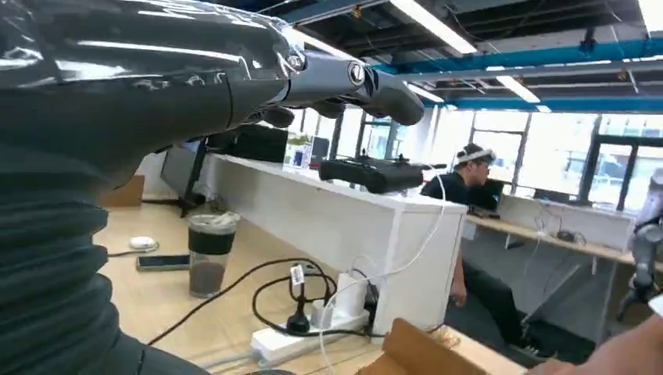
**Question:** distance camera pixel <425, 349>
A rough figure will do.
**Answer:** Close to 0.34 m.

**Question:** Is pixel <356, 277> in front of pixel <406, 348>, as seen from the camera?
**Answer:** no

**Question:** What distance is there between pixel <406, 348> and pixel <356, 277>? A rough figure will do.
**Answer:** ~0.25 m

